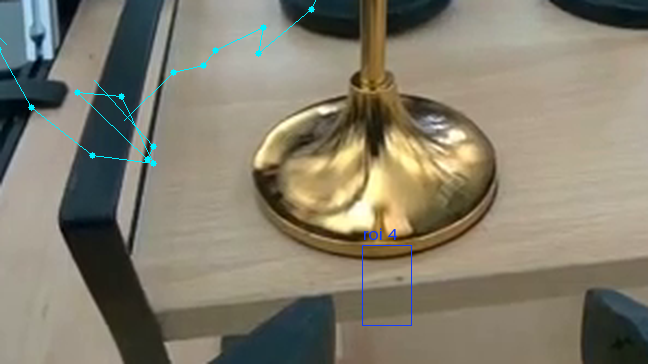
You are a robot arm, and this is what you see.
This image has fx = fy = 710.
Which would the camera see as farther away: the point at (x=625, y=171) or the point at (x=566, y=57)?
The point at (x=566, y=57)
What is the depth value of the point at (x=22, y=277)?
About 39.8 centimetres
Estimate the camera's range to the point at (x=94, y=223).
About 14.3 centimetres
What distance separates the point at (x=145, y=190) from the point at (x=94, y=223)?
About 6.3 centimetres
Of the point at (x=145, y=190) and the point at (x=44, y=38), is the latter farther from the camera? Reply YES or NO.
YES
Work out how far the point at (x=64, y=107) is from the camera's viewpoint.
About 51.7 centimetres
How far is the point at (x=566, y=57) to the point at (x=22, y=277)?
About 30.6 centimetres
